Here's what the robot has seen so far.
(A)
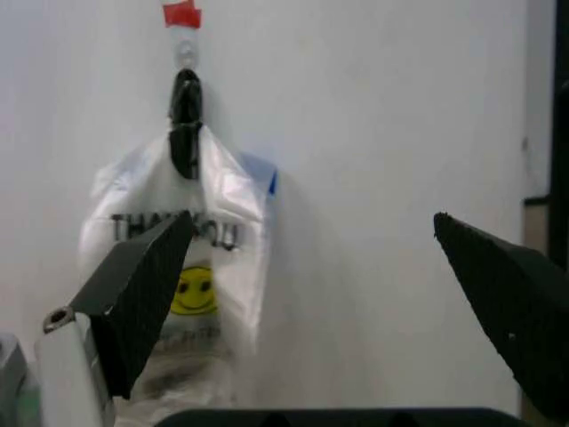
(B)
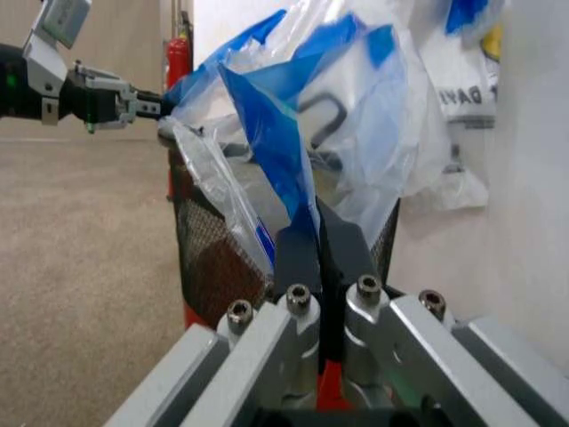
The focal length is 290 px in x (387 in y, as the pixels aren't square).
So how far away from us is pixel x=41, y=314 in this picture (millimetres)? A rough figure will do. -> 469 mm
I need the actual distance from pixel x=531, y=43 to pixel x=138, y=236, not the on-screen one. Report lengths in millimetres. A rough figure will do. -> 833 mm
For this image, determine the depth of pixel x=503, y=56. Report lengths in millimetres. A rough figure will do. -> 391 mm
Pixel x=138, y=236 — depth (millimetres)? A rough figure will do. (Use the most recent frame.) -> 762 mm
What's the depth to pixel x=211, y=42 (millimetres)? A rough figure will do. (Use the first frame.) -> 446 mm
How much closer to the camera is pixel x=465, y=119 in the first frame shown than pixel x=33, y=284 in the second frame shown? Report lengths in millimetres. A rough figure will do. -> 103 mm
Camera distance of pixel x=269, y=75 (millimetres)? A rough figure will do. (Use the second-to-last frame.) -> 445 mm
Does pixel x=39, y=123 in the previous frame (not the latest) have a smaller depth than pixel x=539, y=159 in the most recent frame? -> no
